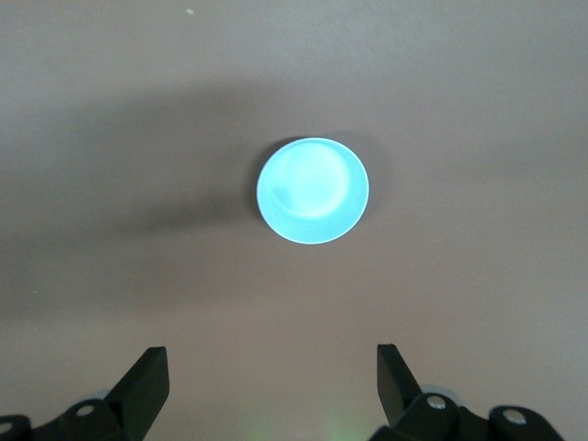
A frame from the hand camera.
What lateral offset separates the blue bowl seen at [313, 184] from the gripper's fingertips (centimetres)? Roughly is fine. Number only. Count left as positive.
-3
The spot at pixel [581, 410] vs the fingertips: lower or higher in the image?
lower
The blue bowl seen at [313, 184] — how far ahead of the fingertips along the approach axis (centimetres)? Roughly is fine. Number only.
26
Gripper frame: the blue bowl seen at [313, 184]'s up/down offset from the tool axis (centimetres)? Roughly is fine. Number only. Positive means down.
-7
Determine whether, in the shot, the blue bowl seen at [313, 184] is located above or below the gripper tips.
above
